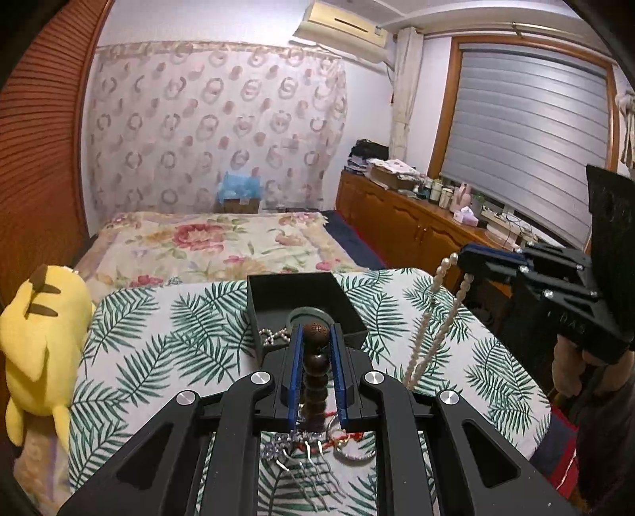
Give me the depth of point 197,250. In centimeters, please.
about 99 centimeters
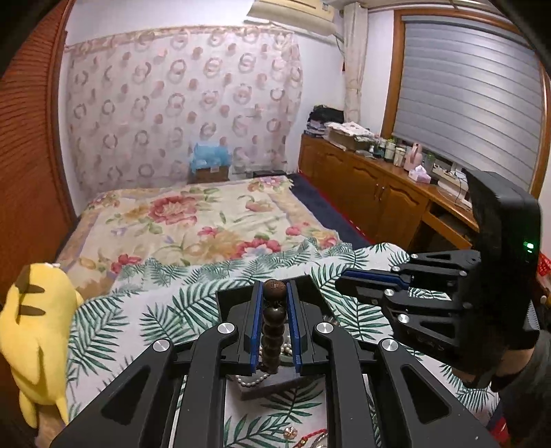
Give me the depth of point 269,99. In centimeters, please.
about 175 centimeters
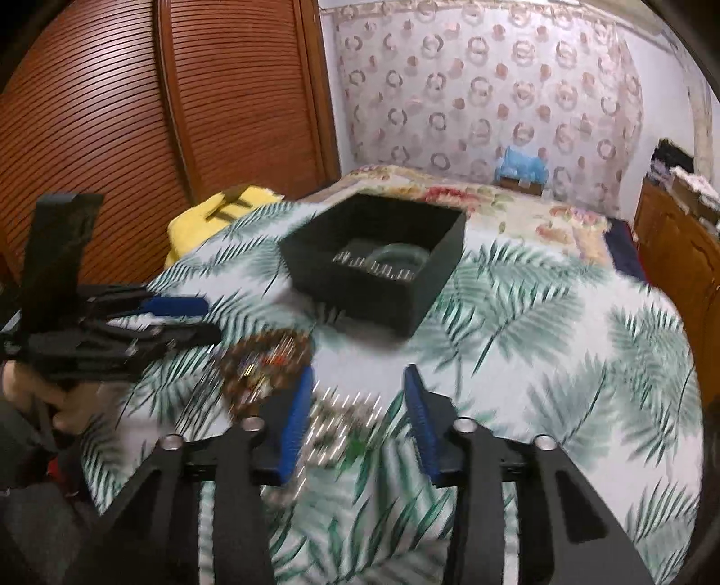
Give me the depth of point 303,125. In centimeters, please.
about 111 centimeters
